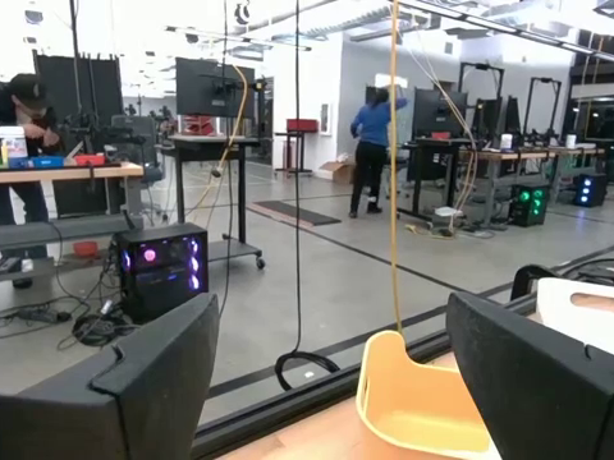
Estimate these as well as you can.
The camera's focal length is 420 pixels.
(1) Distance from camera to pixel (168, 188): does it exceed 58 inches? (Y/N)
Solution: Y.
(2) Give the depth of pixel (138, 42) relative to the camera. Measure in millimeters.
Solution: Around 4033 millimeters.
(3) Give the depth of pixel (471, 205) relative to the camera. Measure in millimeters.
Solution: Around 4127 millimeters.
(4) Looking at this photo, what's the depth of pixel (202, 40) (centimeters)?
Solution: Around 438.0 centimeters.
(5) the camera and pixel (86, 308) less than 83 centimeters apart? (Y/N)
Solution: N.
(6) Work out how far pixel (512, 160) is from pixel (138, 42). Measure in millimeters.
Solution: Around 3871 millimeters.
